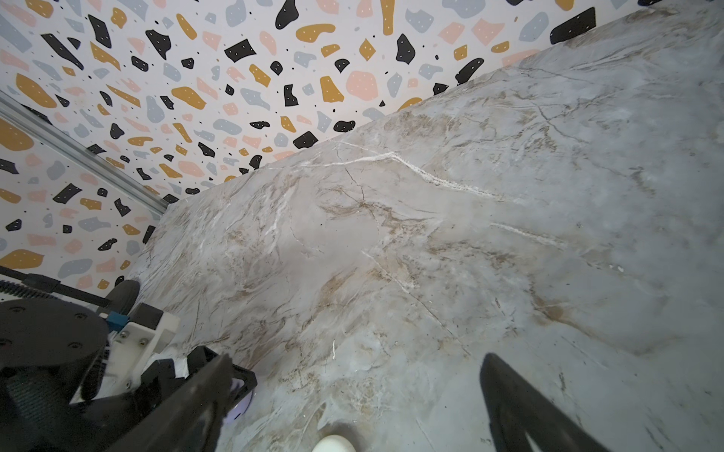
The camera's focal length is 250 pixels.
(1) How far is the point at (333, 177) located from the point at (59, 147) (centimetres)?
Solution: 68.5 centimetres
(2) Which one is deeper in the image, the point at (511, 289) or the point at (111, 205)?
Solution: the point at (111, 205)
(3) Say the depth of the point at (242, 406). Use centimetres.
Solution: 29.4 centimetres
